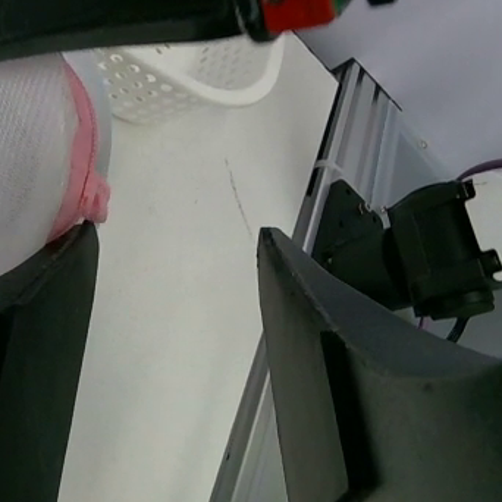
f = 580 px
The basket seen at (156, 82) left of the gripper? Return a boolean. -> true
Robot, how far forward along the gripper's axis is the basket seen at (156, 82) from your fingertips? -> 0.17 meters
